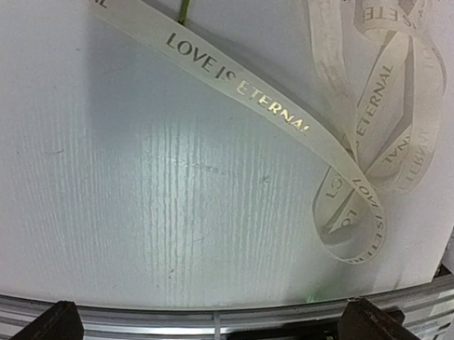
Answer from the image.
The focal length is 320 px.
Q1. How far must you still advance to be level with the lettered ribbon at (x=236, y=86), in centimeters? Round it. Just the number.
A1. 15

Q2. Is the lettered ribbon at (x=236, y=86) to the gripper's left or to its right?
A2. right

